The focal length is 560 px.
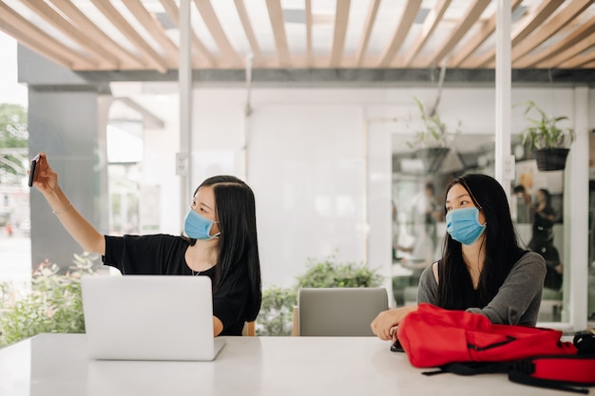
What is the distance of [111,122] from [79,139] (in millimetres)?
222

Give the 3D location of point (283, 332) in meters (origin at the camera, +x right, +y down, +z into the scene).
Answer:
(-0.09, 0.85, 3.52)

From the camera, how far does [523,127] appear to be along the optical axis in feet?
11.4

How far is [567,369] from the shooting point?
1386mm

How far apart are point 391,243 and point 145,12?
6.72 ft

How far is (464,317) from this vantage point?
1599 millimetres

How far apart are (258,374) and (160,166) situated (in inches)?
85.7

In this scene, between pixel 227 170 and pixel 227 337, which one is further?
pixel 227 170

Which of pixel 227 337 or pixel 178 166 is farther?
pixel 178 166

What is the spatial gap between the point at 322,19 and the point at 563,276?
7.19ft

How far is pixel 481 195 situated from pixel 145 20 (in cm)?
223

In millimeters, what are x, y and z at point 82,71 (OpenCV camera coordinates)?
(-1329, -780, 3449)

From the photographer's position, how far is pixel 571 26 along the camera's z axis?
3402mm

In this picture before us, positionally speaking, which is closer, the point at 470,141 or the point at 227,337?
the point at 227,337

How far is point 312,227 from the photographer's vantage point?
11.6 feet

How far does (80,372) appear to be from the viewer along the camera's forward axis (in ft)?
5.04

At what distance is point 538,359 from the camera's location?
1.41 metres

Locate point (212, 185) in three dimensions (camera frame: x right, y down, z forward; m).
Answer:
(-0.35, -0.05, 2.29)

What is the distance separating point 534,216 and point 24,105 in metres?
3.25

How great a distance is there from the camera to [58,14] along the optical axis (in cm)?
329

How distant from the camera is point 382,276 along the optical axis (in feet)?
11.6
